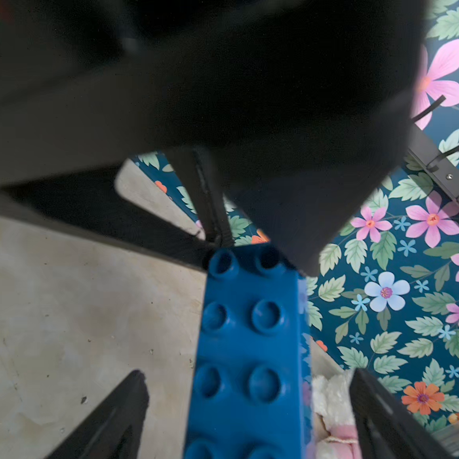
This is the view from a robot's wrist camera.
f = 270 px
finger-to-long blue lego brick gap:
3.0 cm
